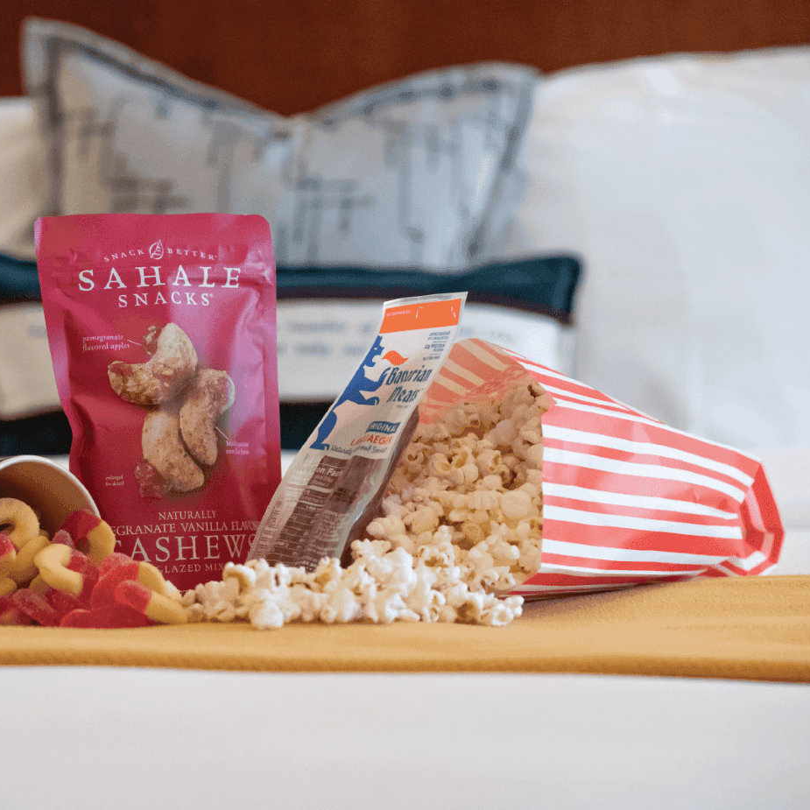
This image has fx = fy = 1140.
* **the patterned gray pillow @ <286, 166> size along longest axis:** 437mm
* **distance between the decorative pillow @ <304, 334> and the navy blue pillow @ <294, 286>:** 48mm
